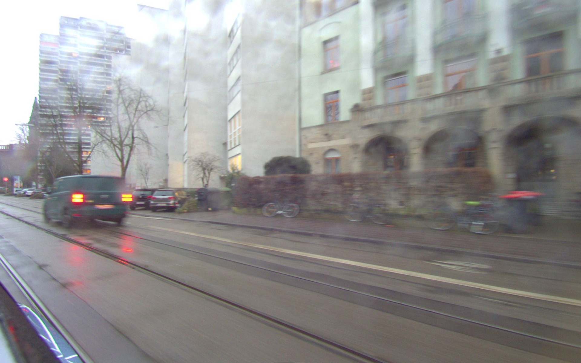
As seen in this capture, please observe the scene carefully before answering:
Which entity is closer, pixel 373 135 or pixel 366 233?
pixel 366 233

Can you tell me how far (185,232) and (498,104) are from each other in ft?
42.1

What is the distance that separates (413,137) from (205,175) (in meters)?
19.9

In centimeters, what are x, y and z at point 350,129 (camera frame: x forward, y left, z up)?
(1620, -348, 267)

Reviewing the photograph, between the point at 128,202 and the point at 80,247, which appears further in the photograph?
the point at 128,202

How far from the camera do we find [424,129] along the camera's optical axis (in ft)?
45.0

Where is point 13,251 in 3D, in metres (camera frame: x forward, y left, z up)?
(7.23, 6.52, -1.64)

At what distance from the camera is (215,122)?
31.9 m

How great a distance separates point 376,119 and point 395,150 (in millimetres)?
2321

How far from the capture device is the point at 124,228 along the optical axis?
11.3 meters

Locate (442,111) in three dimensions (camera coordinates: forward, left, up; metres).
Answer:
(13.12, -6.80, 2.91)

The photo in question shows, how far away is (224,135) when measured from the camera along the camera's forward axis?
32.2 m

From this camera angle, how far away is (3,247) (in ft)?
25.2

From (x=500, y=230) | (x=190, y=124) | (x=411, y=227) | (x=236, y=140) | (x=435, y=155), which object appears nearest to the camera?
(x=500, y=230)

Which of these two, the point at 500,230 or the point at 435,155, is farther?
the point at 435,155

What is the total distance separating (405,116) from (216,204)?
463 inches

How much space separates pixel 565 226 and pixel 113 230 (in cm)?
1682

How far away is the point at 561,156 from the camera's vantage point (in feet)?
42.7

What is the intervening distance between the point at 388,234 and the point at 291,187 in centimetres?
498

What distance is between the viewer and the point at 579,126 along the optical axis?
11.5 metres

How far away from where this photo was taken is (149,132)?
41299mm

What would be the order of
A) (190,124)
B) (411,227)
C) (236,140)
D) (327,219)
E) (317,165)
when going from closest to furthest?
(411,227)
(327,219)
(317,165)
(236,140)
(190,124)

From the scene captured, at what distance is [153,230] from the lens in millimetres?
10812
